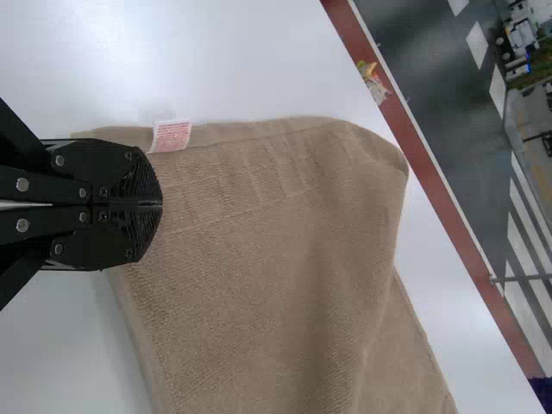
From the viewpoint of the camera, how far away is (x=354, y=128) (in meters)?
0.39

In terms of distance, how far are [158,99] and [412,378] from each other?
14.45 inches

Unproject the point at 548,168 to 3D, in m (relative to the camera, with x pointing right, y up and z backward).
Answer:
(6.016, 0.773, -7.372)

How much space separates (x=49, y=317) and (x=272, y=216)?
165 millimetres

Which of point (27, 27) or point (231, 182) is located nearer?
point (27, 27)

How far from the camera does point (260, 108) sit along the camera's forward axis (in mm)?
307

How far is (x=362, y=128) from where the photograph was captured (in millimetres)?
409

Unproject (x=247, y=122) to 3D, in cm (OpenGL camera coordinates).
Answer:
(-2.4, 7.0, -29.2)

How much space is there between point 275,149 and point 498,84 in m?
7.61

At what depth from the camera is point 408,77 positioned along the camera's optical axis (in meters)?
3.06

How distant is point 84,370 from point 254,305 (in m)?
0.11

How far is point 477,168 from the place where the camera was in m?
3.85

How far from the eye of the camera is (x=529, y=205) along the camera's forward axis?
524.3 cm

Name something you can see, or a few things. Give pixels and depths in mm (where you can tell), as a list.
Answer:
- towel (249,232): 260 mm
- tag (171,135)

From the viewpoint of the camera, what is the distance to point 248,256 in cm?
25.3

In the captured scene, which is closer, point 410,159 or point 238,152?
point 238,152

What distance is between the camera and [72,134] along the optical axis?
0.19m

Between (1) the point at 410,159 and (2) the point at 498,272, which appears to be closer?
(1) the point at 410,159
